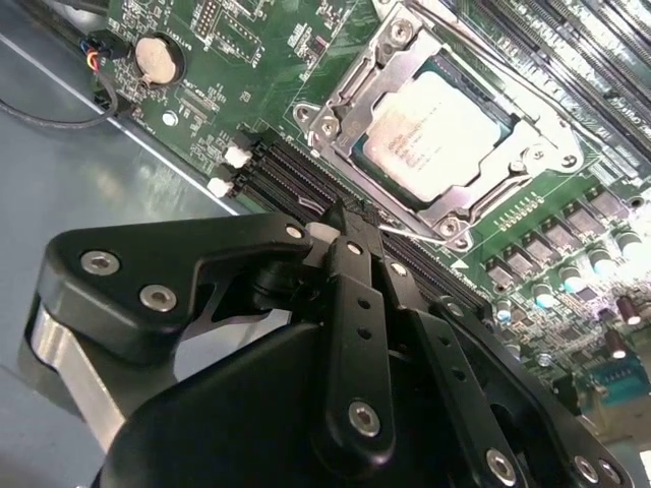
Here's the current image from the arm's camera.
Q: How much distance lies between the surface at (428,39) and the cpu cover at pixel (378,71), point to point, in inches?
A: 0.8 inches
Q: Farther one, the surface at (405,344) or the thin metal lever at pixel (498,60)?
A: the thin metal lever at pixel (498,60)
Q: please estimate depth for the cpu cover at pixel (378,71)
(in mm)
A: 153 millimeters
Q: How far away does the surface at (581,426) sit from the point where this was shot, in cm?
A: 8.9 centimeters
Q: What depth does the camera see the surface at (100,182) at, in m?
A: 0.176 meters
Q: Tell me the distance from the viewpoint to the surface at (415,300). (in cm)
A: 11.2 centimeters
